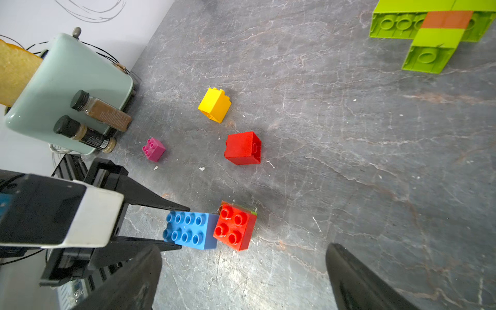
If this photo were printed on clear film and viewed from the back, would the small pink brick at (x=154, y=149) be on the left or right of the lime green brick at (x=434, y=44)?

right

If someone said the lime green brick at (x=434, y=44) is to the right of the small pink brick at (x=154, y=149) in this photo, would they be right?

yes

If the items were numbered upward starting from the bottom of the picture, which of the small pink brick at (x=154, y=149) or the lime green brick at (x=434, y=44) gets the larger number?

the lime green brick

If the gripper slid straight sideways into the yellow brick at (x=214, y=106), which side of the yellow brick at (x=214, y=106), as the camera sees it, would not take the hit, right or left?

left

